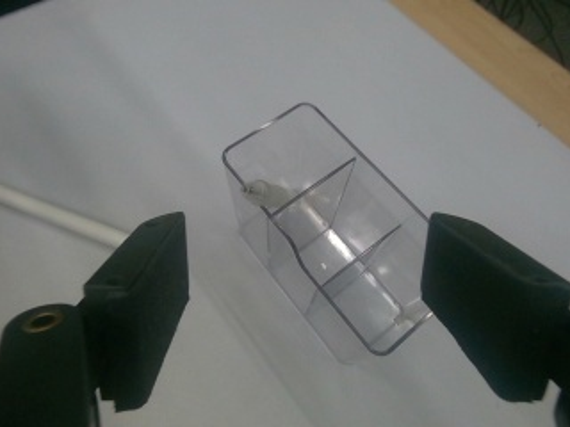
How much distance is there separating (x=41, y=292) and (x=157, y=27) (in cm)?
27.2

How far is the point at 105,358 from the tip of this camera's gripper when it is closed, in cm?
6.0

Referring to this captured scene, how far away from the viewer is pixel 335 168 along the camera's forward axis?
0.751 ft

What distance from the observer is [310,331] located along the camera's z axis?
26.6 centimetres

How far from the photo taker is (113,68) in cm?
35.4

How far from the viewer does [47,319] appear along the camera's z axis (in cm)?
6.5

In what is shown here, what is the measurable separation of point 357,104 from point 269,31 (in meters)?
0.12

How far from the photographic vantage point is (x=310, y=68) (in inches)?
14.39

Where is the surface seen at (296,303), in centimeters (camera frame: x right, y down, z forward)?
(0.7, 5.9, 25.5)

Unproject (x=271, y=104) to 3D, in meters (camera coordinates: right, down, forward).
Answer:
(-0.012, -0.098, 0.346)

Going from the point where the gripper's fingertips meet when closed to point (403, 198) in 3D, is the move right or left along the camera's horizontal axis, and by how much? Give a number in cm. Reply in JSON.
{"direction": "right", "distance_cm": 5.7}

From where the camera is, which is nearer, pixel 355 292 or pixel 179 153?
pixel 355 292

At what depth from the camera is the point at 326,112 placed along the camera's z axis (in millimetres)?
345

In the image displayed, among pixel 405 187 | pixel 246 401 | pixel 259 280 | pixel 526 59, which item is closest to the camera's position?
pixel 246 401

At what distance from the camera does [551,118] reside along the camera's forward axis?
37.3 centimetres

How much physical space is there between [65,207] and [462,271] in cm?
29.6

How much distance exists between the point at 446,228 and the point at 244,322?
0.20 meters

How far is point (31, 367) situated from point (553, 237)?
1.141 ft

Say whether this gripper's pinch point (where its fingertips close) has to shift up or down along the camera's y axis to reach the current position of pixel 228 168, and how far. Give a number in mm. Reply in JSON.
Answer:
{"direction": "up", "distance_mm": 32}

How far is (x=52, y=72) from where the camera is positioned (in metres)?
0.35

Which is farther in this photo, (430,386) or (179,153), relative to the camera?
(179,153)

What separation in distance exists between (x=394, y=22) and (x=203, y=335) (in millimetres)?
350

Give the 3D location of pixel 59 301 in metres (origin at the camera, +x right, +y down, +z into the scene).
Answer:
(-0.160, 0.063, 0.264)

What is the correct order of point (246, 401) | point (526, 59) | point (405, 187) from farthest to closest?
1. point (526, 59)
2. point (405, 187)
3. point (246, 401)

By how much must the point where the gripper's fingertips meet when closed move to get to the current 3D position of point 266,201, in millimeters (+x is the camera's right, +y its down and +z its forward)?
(-12, -14, 80)

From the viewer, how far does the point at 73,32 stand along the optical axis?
0.37 m
